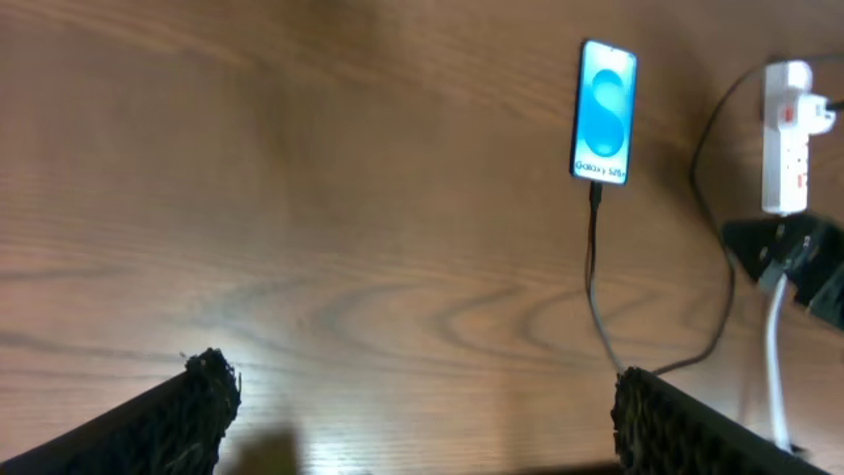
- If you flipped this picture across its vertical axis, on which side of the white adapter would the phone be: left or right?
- Right.
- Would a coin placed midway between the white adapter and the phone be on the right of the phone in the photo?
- Yes.
